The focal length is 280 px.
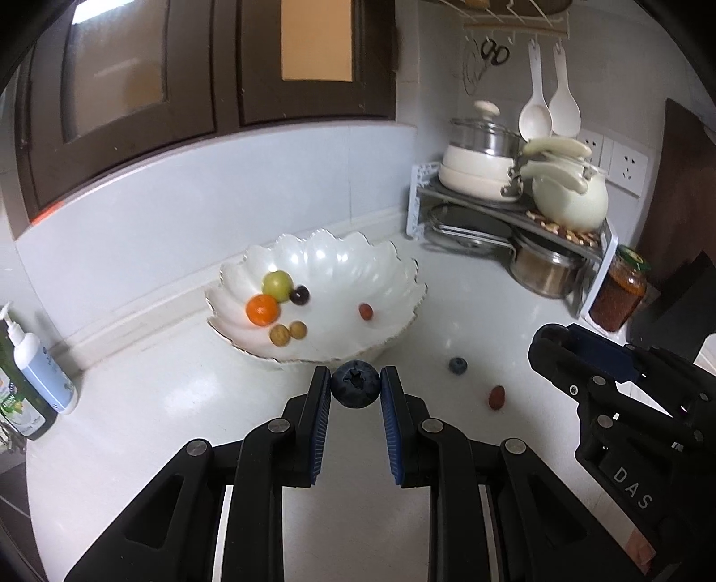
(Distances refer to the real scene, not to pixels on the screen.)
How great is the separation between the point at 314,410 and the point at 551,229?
46.3cm

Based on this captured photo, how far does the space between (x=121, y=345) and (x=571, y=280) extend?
800 millimetres

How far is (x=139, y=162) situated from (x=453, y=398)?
0.537 metres

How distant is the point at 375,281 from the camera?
42.1 centimetres

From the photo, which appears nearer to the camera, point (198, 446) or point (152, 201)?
point (198, 446)

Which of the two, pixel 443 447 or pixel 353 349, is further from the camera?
pixel 353 349

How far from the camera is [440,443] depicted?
2.59 inches

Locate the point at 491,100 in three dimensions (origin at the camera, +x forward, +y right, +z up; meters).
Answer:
(0.400, 0.281, 0.421)

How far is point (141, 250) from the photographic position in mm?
307

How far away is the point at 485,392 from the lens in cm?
28.8

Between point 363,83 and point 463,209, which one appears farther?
point 463,209

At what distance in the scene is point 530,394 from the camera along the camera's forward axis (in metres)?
0.278

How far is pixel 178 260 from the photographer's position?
1.173 ft

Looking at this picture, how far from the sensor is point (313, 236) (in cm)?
45.9

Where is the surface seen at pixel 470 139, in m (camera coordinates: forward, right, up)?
(0.396, 0.206, 0.292)

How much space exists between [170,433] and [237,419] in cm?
8.9

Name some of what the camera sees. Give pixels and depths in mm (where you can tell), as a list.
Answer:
- jar (620, 291)
- cream kettle (571, 199): 321 mm
- red fruit (496, 397): 267 mm
- white scalloped bowl (394, 269): 404 mm
- corner rack (515, 220): 392 mm
- blueberry (356, 388): 115 mm

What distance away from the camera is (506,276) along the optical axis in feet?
1.589
